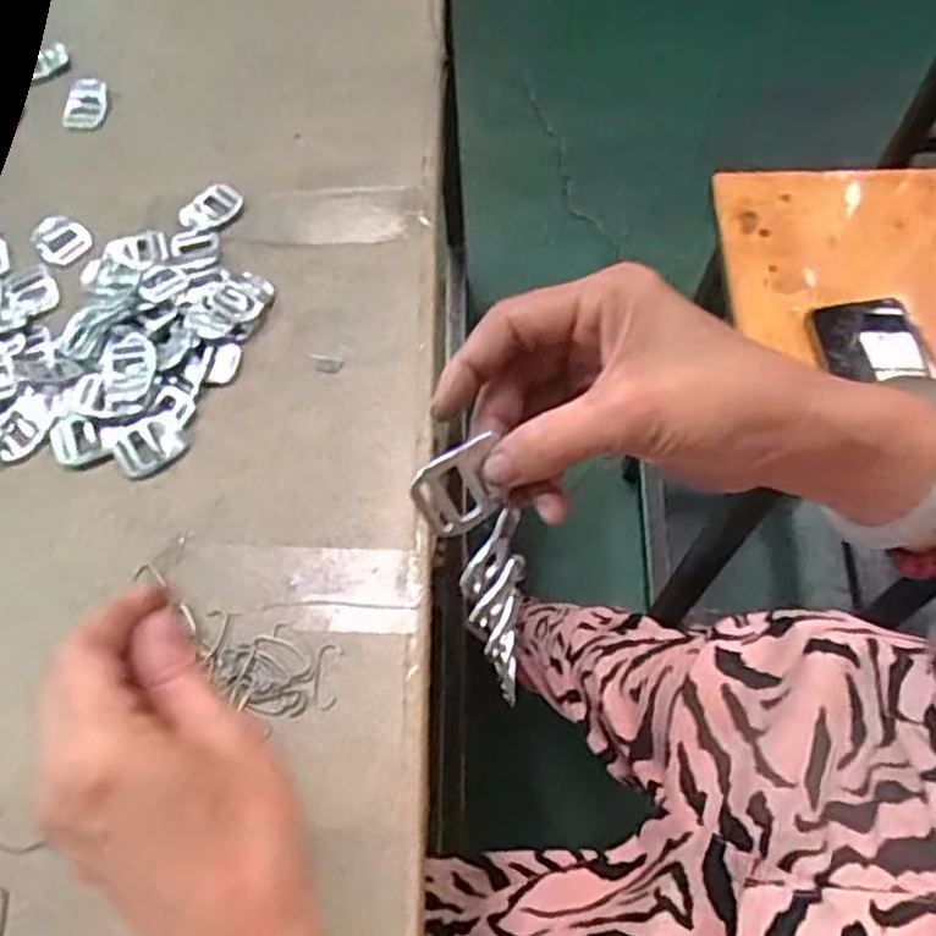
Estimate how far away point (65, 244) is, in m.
0.529
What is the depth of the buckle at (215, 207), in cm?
53.3
